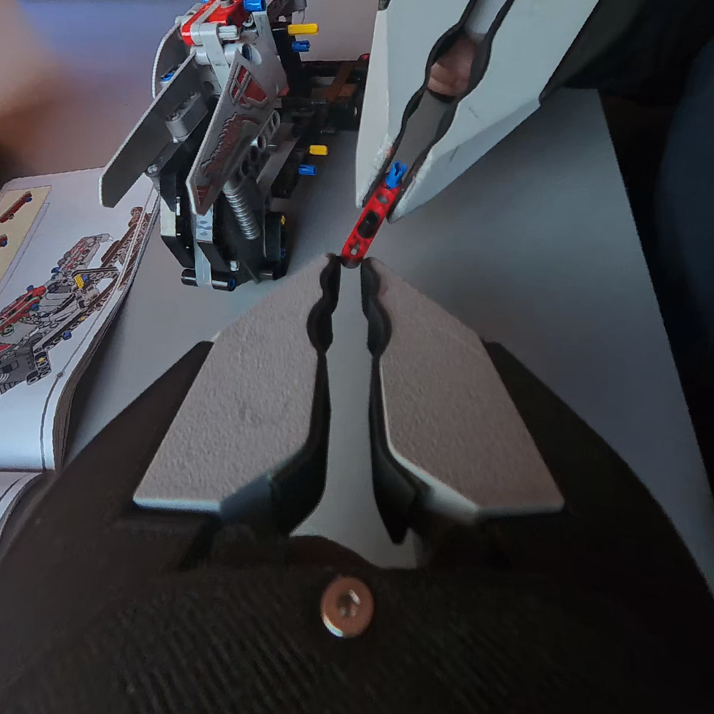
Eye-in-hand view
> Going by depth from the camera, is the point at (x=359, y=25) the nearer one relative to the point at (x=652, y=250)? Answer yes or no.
No.
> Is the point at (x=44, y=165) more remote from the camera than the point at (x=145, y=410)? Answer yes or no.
Yes.
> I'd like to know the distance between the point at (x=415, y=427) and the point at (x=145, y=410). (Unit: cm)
4.9 cm.
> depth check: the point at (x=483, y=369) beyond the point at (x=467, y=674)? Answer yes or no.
Yes.
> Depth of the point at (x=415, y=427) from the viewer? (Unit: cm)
7.9 cm.
